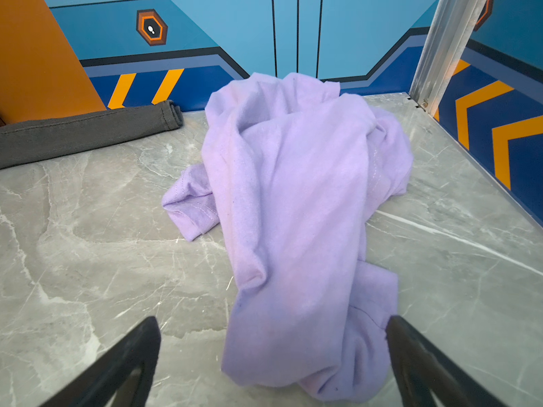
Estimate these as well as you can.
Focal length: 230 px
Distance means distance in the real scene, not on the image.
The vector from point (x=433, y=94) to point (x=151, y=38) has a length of 19.0 in.
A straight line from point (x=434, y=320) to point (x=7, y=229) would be 16.3 in long.
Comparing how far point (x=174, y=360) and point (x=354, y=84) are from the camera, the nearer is point (x=174, y=360).
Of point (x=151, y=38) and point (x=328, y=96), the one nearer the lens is point (x=328, y=96).
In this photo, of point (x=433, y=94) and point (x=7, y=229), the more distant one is point (x=433, y=94).
